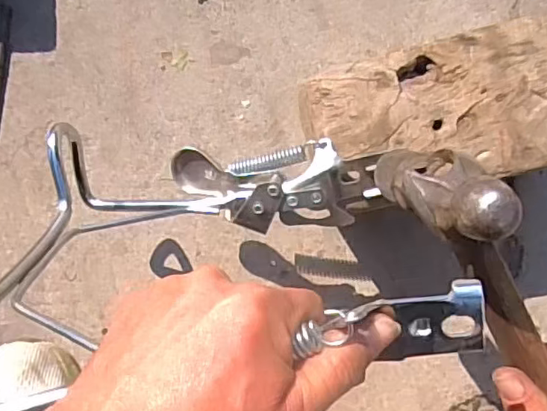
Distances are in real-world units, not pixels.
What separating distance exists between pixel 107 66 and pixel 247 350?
1.248ft

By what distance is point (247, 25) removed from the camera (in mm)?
513

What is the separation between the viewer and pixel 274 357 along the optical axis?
8.69 inches

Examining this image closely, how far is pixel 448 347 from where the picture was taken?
25.2cm

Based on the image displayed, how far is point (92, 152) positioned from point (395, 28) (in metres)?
0.299

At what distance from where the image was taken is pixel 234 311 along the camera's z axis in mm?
221

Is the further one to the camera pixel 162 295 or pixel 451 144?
pixel 451 144

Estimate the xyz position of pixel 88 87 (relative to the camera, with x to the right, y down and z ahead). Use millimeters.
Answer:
(-172, -110, 516)

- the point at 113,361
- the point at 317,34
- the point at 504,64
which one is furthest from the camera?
the point at 317,34

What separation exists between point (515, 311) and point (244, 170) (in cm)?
20.5

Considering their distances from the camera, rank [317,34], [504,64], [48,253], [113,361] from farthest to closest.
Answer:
[317,34], [504,64], [48,253], [113,361]

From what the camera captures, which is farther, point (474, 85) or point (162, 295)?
point (474, 85)

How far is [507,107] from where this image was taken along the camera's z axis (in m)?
0.404

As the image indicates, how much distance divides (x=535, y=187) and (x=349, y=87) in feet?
0.712

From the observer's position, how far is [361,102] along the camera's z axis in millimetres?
406

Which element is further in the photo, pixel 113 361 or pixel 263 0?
pixel 263 0

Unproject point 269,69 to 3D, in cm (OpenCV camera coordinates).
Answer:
(-0.3, -12.4, 51.3)

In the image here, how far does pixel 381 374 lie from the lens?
0.525 meters

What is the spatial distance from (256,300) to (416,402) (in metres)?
0.359

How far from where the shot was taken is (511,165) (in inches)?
16.02

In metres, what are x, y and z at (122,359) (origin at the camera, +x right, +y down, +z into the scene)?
(-0.058, 0.059, 0.220)

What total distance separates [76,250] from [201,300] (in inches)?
12.99

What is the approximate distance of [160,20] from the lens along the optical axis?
1.687 ft
